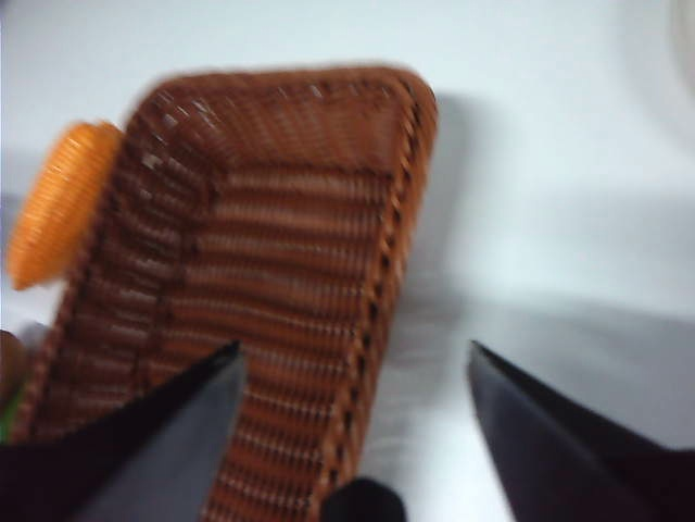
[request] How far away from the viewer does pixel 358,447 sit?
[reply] 21.5 cm
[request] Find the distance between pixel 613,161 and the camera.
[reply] 24.1 cm
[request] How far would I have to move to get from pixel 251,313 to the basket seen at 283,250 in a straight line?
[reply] 4.3 cm
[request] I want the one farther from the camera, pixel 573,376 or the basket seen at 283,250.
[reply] the basket seen at 283,250
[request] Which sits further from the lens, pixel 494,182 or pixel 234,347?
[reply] pixel 494,182
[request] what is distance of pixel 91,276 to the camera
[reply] 27.9 cm
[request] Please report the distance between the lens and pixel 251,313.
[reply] 29.5 cm
